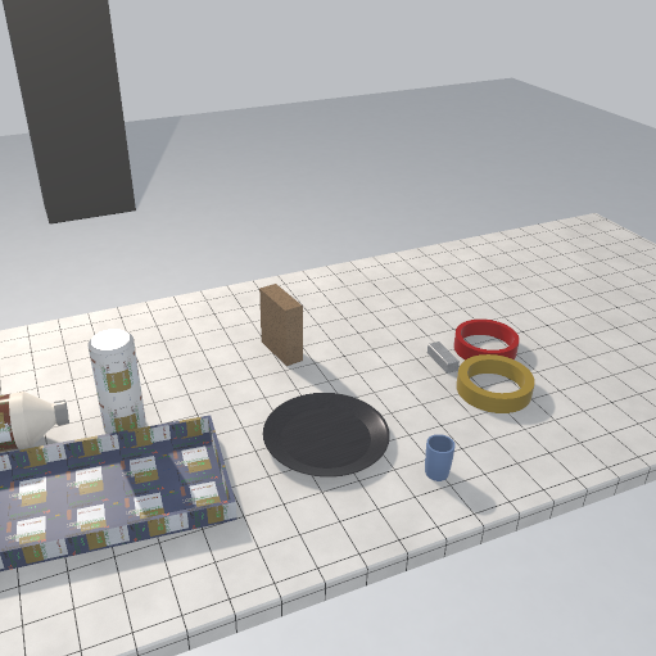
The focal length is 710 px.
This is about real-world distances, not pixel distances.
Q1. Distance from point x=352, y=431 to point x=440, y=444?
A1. 11.7 cm

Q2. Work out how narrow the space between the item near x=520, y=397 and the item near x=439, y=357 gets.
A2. 0.9 cm

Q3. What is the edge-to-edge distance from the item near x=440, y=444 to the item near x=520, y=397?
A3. 12.4 cm

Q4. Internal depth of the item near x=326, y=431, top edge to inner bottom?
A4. 0.9 cm

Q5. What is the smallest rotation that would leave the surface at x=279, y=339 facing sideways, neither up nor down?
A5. 0°

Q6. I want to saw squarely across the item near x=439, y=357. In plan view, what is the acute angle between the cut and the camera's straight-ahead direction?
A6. 67°

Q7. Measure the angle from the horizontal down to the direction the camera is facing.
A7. 33°

